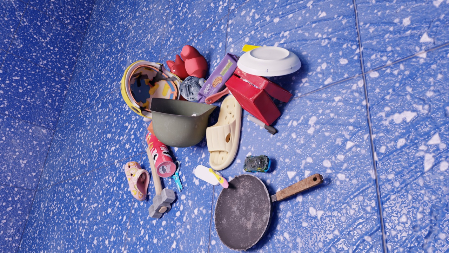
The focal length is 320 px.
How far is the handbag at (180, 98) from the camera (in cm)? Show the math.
Edges: (182, 96), (149, 131)
Physical span across the line of sight ~ 19.3 cm
Span in pixels = sqrt((182 - 149)**2 + (131 - 96)**2) = 48 px
Depth = focal length * physical span / span in pixels = 320 * 19.3 / 48 = 128.7 cm
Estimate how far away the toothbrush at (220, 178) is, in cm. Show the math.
Edges: (209, 168), (227, 188)
Physical span across the line of sight ~ 8.1 cm
Span in pixels = sqrt((227 - 209)**2 + (188 - 168)**2) = 27 px
Depth = focal length * physical span / span in pixels = 320 * 8.1 / 27 = 96.0 cm
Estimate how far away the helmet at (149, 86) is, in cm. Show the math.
Edges: (134, 62), (178, 99)
Physical span across the line of sight ~ 21.9 cm
Span in pixels = sqrt((178 - 134)**2 + (99 - 62)**2) = 57 px
Depth = focal length * physical span / span in pixels = 320 * 21.9 / 57 = 122.9 cm
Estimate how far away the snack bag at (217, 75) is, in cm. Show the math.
Edges: (236, 55), (200, 102)
Physical span across the line of sight ~ 20.5 cm
Span in pixels = sqrt((236 - 200)**2 + (102 - 55)**2) = 59 px
Depth = focal length * physical span / span in pixels = 320 * 20.5 / 59 = 111.2 cm
